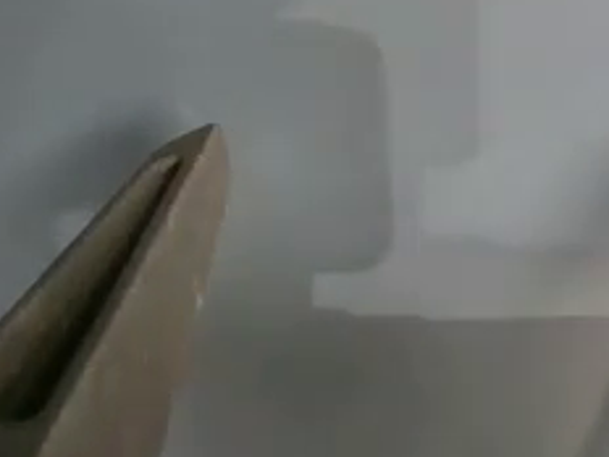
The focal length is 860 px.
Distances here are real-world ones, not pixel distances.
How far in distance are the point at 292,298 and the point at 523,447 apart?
1.81 inches

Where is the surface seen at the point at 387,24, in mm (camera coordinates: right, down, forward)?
(16, -38, 162)

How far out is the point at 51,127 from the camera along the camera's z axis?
16.5 cm

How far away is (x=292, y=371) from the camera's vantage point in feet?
0.488

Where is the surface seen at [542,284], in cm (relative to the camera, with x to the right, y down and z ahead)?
(4.1, 1.0, 14.6)

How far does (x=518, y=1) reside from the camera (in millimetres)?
160

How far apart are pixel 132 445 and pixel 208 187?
0.038 m

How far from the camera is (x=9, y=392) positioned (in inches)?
3.63

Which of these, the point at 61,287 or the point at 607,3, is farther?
the point at 607,3

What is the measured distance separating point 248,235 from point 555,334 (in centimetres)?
5.5

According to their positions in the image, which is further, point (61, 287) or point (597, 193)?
point (597, 193)

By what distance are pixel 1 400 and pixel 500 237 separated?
0.086 metres

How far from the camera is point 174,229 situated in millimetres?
113

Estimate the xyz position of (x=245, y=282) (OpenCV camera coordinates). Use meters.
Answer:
(-0.009, 0.009, 0.153)

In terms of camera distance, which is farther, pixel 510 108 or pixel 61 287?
pixel 510 108

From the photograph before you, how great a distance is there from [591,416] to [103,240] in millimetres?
83

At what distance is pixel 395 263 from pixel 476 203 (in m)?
0.018

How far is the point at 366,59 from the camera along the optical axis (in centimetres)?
16.1

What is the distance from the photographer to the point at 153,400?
10.8 centimetres

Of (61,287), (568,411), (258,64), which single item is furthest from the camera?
(258,64)

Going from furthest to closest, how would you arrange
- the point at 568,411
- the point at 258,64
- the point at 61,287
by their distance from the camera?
the point at 258,64 → the point at 568,411 → the point at 61,287

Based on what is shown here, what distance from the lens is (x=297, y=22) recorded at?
16.4 centimetres

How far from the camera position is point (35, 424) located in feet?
0.280
